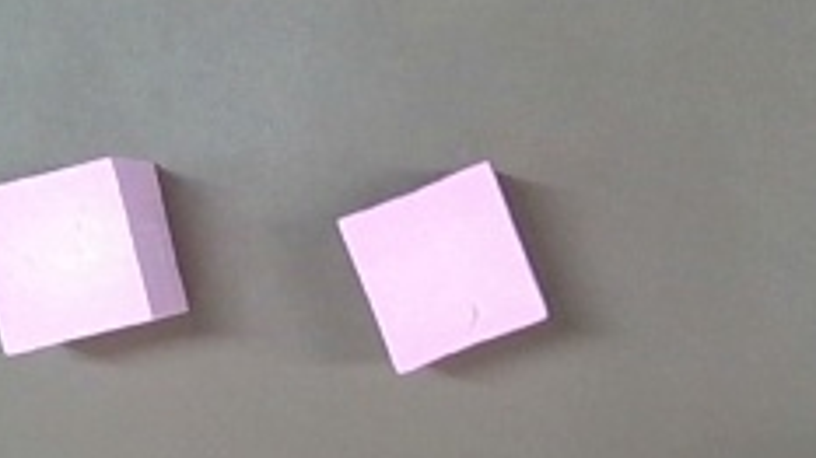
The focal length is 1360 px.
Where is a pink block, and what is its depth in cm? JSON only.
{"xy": [436, 253], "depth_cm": 50.3}
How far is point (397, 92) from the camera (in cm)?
55.3
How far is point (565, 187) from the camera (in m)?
0.56
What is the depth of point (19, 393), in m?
0.58
